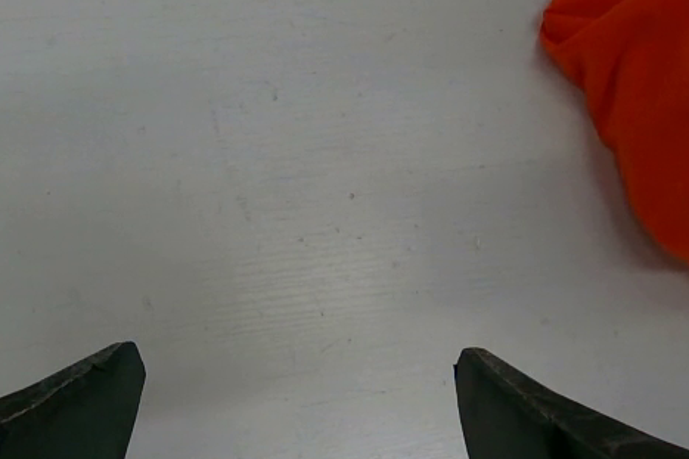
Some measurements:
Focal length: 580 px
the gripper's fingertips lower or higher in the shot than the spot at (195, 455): Higher.
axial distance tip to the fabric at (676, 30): 0.180 m.
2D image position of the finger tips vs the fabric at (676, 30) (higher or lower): Lower.
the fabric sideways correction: 0.169 m to the right.
